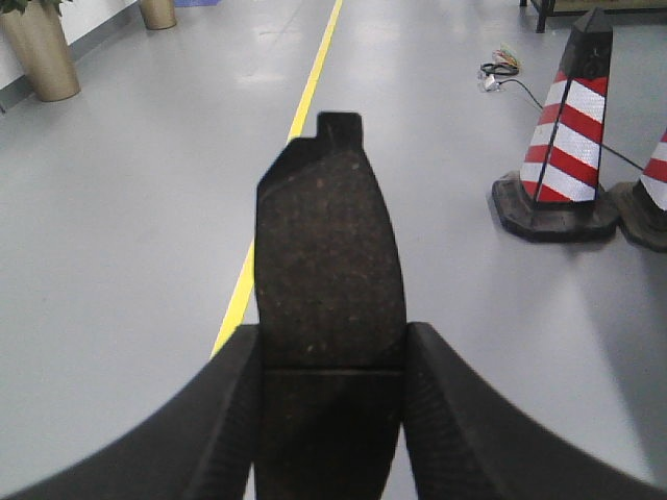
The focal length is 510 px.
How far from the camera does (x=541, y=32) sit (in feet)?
10.852

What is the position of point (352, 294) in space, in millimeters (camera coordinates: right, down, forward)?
(5, 15, 127)

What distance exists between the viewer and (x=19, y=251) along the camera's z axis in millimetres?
1863

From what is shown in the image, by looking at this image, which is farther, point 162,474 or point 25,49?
point 25,49

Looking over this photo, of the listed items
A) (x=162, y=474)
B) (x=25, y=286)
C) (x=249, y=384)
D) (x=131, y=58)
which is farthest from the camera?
(x=131, y=58)

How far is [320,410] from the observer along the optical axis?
12.9 cm

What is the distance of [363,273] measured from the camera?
128 mm

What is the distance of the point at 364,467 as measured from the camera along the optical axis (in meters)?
0.135

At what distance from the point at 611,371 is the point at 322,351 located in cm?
140.6

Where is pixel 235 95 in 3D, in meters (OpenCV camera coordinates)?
(-0.543, -0.770, 2.867)

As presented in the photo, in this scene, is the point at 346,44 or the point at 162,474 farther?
the point at 346,44

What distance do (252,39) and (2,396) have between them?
293.2 centimetres

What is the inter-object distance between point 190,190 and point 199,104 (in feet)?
2.909

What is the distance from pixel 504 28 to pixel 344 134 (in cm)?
372.8

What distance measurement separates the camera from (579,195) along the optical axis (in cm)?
167.6

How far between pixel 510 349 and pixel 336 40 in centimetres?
271.8

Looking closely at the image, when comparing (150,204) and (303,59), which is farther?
(303,59)

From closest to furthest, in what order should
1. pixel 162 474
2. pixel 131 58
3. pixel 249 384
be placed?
pixel 162 474 → pixel 249 384 → pixel 131 58

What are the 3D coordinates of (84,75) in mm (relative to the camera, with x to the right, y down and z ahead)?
(-1598, -1021, 3341)

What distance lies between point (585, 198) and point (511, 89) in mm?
1177

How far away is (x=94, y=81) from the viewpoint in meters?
3.238

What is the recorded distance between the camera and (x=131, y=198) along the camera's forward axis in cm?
208.8

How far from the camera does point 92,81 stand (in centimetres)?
324.0
